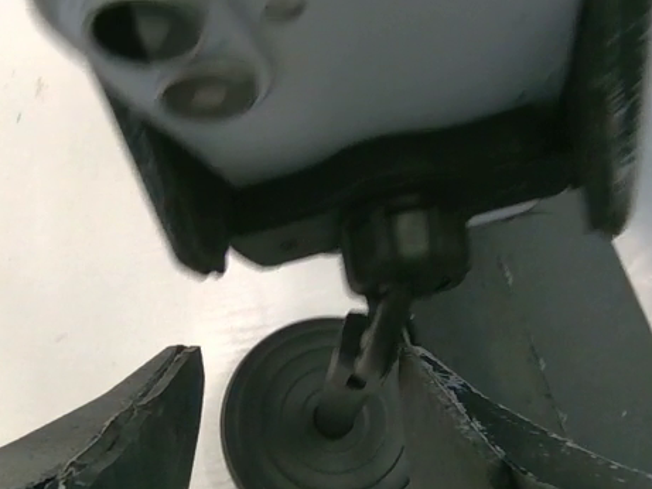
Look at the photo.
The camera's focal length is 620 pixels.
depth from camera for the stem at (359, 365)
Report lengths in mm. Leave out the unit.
156
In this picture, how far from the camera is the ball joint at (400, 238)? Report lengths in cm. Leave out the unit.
12.7
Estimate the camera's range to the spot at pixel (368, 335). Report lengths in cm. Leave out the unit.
14.9
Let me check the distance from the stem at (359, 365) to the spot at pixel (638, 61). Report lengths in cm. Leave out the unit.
9.4
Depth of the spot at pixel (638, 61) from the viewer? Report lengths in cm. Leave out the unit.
9.0
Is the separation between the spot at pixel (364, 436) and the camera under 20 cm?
nope
